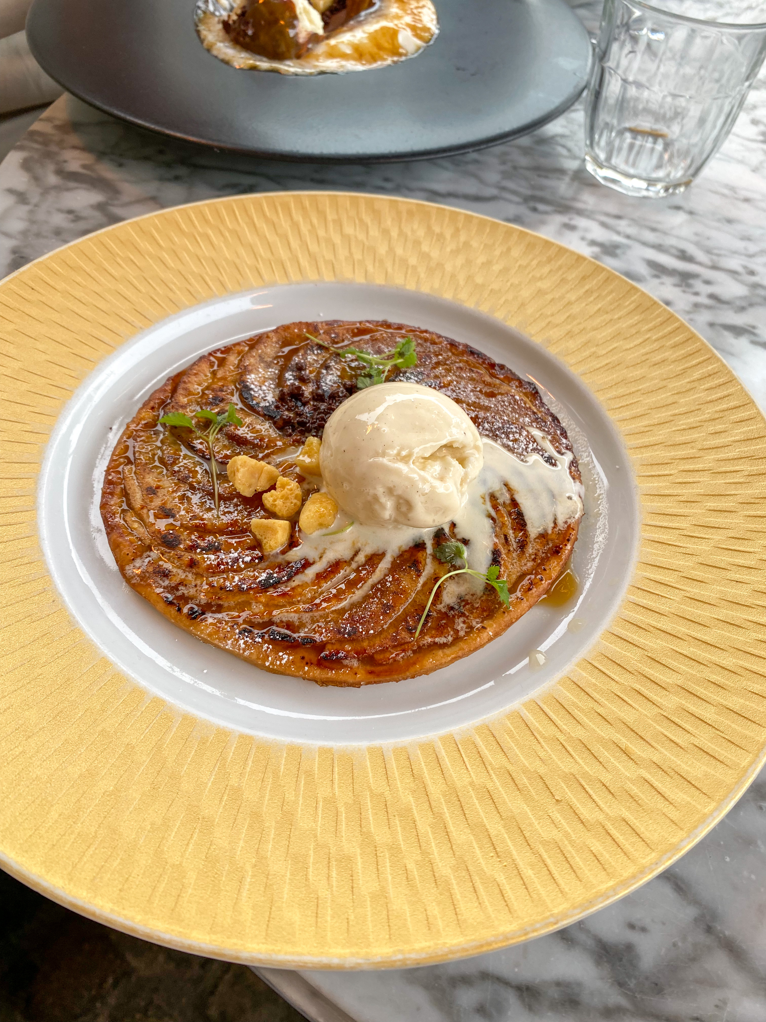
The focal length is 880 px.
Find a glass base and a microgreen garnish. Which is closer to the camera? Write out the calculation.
Glass base: at (632, 182), depth ≈ 44.0 cm
Microgreen garnish: at (376, 361), depth ≈ 31.5 cm
Compare the depths: 31.5 < 44.0
Closer: microgreen garnish
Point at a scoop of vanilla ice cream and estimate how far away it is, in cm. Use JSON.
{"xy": [399, 455], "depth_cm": 27.6}
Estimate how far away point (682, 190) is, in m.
0.442
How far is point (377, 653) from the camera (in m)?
0.262
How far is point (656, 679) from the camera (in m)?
0.245
